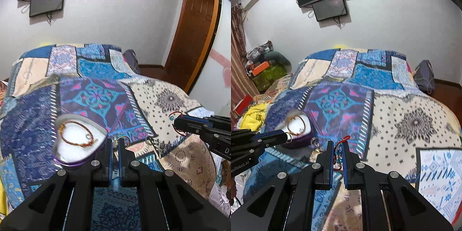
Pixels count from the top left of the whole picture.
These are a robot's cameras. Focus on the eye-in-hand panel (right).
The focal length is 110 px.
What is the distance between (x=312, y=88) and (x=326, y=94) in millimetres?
77

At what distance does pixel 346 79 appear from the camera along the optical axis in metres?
0.470

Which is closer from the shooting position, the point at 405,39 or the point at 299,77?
the point at 299,77

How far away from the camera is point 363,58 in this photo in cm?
63.8

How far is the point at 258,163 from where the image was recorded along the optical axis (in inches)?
7.38

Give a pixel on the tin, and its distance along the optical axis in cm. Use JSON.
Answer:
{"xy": [303, 141], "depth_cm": 22.0}

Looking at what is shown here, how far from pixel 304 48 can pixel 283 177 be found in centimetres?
173.0

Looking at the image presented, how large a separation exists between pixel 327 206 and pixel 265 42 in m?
2.104

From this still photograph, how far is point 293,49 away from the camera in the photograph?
1334 millimetres

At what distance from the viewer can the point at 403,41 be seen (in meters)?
1.029

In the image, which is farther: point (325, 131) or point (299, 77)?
point (299, 77)

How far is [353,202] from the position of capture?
0.447 feet

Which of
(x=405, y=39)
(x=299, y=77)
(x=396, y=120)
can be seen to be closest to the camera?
(x=396, y=120)

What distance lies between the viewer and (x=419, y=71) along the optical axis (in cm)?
109.8

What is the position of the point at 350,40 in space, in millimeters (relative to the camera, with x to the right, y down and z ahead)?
(74, -970, 1180)

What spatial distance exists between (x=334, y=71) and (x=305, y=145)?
0.504 m

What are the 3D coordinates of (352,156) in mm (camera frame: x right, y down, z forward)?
(6, 36, 91)

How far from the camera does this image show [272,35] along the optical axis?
111.3 centimetres
